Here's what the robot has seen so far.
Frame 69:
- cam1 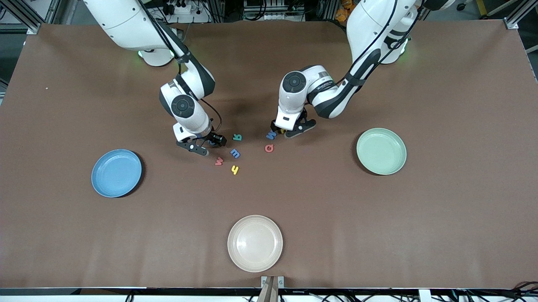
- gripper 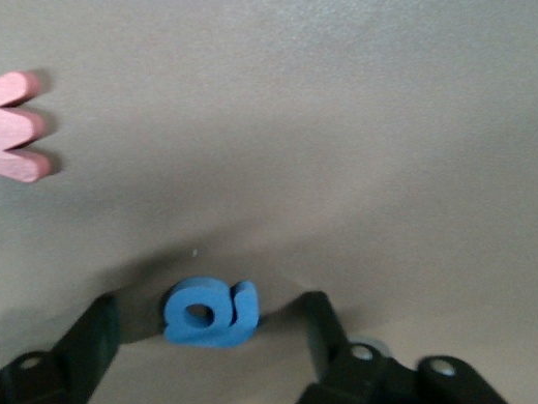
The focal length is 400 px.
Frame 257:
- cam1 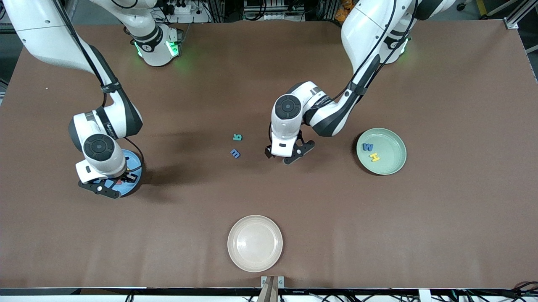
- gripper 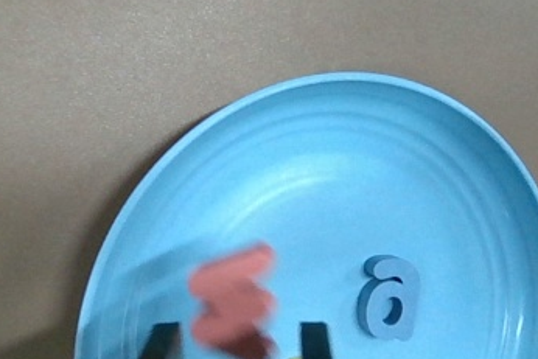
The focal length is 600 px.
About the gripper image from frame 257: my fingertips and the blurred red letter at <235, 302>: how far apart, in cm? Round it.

It measures 6 centimetres.

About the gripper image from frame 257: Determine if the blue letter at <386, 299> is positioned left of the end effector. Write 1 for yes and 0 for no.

0

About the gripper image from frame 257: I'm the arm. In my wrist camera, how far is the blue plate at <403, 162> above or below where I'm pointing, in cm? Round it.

It's 4 centimetres up.

